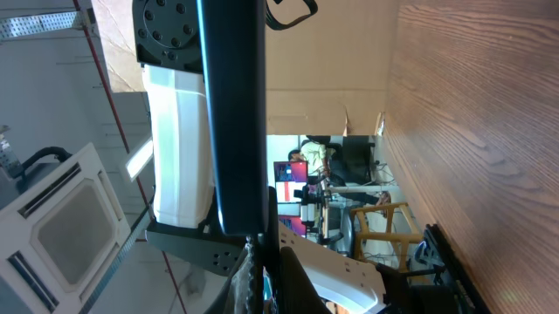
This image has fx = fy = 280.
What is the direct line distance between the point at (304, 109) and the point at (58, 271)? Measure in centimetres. ~179.4 centimeters.
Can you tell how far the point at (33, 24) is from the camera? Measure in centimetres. ~207.5 centimeters.
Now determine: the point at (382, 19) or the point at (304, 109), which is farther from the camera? The point at (304, 109).
